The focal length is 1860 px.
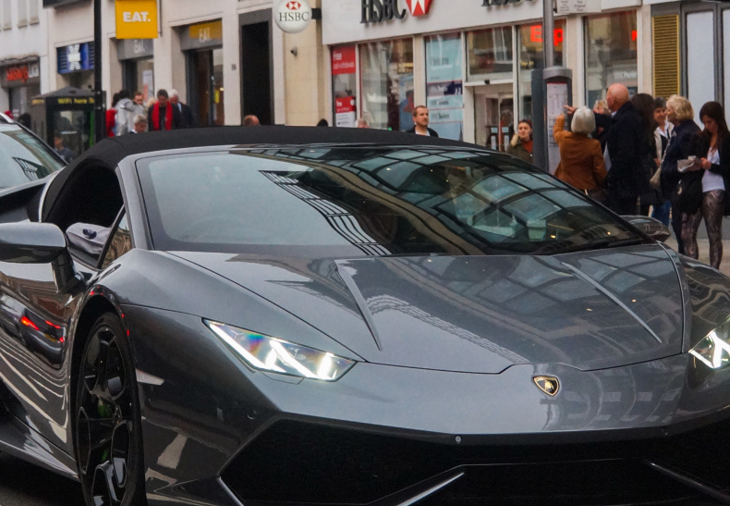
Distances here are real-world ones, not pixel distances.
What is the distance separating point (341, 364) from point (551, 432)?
2.07ft

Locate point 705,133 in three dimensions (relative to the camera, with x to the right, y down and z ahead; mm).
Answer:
(3092, -1082, 16885)

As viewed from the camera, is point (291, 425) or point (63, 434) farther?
point (63, 434)

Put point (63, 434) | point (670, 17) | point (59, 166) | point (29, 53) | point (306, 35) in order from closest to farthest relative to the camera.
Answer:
point (63, 434)
point (59, 166)
point (670, 17)
point (306, 35)
point (29, 53)

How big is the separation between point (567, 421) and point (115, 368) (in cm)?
153

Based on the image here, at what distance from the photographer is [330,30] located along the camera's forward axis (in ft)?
110

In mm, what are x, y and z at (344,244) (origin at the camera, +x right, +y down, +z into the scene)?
(-69, -28, 6164)

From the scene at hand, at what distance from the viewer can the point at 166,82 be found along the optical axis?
40747mm

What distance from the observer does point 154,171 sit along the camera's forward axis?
6666 millimetres

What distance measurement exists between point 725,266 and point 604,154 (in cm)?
164

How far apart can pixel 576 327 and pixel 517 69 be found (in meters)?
22.6

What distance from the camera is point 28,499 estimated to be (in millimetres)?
6843

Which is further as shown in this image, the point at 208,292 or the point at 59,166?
the point at 59,166

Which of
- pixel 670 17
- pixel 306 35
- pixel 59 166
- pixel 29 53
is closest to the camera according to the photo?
pixel 59 166

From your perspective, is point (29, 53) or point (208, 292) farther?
point (29, 53)

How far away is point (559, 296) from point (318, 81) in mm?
28690

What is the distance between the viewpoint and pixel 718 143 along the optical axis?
1689cm

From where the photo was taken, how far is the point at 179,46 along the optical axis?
1603 inches

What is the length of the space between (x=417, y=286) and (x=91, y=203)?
1789 mm

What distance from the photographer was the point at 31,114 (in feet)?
116

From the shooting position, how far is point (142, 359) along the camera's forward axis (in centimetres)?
564

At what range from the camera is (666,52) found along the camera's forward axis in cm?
2422

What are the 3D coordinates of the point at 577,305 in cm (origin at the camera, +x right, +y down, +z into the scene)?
(65, 16, 567)
